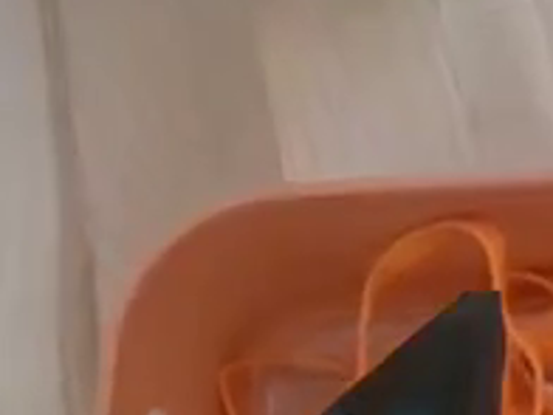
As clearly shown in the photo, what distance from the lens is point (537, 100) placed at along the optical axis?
0.732 feet

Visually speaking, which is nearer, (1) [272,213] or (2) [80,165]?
(1) [272,213]

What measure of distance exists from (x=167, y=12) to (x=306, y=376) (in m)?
0.101

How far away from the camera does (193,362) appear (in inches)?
7.16

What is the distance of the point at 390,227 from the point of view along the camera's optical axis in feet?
0.565

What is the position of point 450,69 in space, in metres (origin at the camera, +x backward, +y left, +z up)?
(-0.230, -0.044, 0.035)

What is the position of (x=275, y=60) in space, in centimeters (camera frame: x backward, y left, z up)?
(-23.8, -0.1, 3.7)

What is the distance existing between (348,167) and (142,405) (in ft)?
0.271

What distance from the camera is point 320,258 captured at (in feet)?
0.601

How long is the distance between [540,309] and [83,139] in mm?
120

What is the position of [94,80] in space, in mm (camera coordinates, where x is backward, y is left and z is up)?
(-245, 43, 32)

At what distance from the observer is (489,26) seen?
9.09 inches

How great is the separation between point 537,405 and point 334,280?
0.160 ft

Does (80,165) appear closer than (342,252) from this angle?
No

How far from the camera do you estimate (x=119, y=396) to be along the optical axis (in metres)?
0.162

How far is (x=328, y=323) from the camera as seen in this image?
20.7 cm

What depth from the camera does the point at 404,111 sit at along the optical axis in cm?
22.9

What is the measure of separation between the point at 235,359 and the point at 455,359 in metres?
0.118

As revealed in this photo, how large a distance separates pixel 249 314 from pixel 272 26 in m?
0.083

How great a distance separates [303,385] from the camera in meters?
0.207
